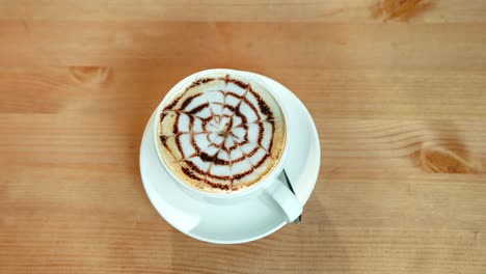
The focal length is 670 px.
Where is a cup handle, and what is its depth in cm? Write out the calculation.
Location: (285, 199)
Endpoints: (272, 184), (298, 216)
Span in the image = sqrt((298 - 272)**2 + (216 - 184)**2) = 41 px
Physical span ~ 3.2 cm
Distance = focal length * physical span / span in the image = 670 * 3.2 / 41 = 52.3 cm
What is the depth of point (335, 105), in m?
0.622
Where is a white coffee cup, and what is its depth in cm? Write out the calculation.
Location: (259, 188)
Endpoints: (174, 85), (293, 219)
Span in the image = sqrt((293 - 174)**2 + (219 - 85)**2) = 179 px
Physical span ~ 14.1 cm
Distance = focal length * physical span / span in the image = 670 * 14.1 / 179 = 52.8 cm
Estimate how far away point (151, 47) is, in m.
0.644
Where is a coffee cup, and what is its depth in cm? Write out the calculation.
Location: (225, 139)
Endpoints: (172, 87), (300, 213)
Span in the image = sqrt((300 - 172)**2 + (213 - 87)**2) = 180 px
Physical span ~ 14.5 cm
Distance = focal length * physical span / span in the image = 670 * 14.5 / 180 = 54.0 cm
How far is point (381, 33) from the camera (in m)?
0.646
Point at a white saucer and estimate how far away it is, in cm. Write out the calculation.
Location: (242, 212)
Endpoints: (161, 214), (319, 154)
Span in the image = sqrt((319 - 161)**2 + (214 - 154)**2) = 169 px
Physical span ~ 14.3 cm
Distance = focal length * physical span / span in the image = 670 * 14.3 / 169 = 56.7 cm
